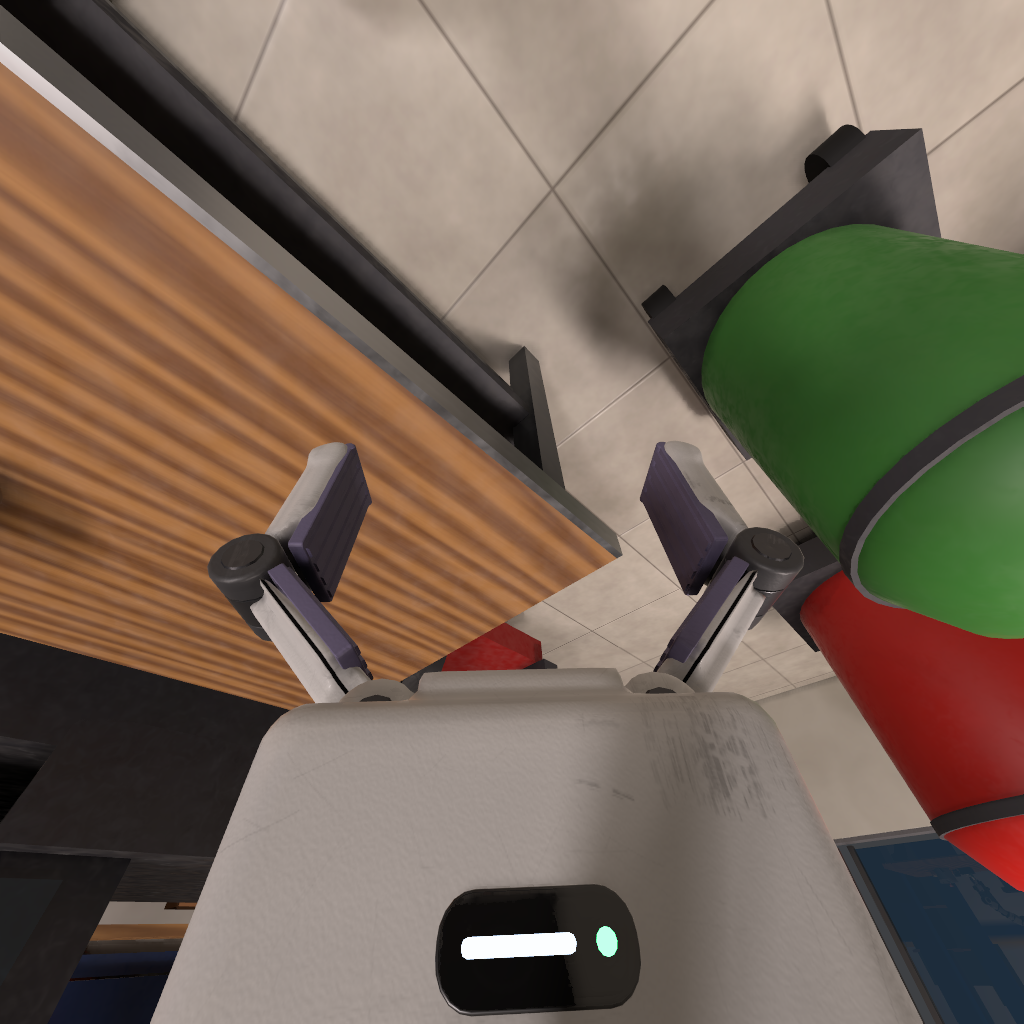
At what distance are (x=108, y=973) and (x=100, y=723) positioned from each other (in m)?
2.581

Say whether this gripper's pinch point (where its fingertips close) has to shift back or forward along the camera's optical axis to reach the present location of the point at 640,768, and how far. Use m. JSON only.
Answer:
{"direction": "back", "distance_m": 0.087}

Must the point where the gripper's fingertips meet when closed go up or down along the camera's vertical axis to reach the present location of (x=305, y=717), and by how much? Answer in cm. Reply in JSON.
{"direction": "down", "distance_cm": 4.1}

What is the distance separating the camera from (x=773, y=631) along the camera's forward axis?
8.282 ft

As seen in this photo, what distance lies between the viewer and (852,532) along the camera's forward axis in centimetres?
59.7

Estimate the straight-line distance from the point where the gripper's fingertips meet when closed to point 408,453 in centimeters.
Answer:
40.9

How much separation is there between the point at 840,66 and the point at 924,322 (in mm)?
791

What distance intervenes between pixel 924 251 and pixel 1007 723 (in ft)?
4.561

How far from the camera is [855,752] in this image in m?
2.716

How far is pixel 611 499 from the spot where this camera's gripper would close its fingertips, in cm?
164.1

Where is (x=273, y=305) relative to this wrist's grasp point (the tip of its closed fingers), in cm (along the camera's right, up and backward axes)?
(-23.6, 19.2, -25.8)

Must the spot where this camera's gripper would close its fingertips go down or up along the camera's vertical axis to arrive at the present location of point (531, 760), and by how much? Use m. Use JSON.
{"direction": "down", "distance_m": 0.045}

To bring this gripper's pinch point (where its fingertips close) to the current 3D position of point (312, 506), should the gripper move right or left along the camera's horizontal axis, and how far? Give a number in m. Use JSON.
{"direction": "left", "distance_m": 0.050}

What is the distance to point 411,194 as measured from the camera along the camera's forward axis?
0.999 m

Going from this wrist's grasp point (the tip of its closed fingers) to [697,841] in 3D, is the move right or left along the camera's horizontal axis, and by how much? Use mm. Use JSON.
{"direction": "right", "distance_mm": 22}

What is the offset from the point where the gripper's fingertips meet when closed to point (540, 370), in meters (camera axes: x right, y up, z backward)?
(0.091, 0.429, -1.104)

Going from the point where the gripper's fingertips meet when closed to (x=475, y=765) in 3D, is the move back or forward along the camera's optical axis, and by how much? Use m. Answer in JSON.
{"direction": "back", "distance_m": 0.087}

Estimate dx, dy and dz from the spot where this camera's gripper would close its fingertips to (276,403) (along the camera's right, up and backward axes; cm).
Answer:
(-27.5, 11.3, -32.8)

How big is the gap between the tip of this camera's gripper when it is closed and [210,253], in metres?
0.421

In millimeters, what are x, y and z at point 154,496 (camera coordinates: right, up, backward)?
(-499, 22, -552)
